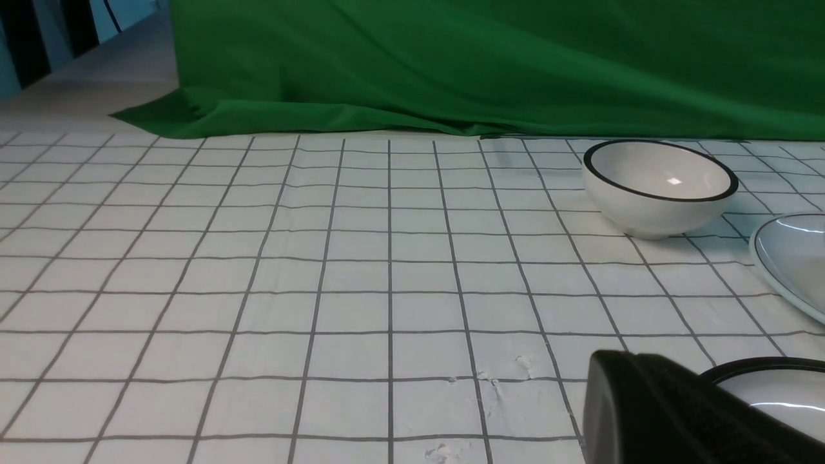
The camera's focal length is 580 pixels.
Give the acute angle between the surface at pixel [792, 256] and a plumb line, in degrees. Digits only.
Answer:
77
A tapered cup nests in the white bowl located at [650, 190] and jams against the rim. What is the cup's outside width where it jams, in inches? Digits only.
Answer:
4.1
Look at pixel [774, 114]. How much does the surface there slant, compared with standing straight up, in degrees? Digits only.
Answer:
28
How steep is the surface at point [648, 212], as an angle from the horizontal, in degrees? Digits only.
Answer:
65
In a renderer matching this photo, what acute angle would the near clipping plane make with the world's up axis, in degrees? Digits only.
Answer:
31
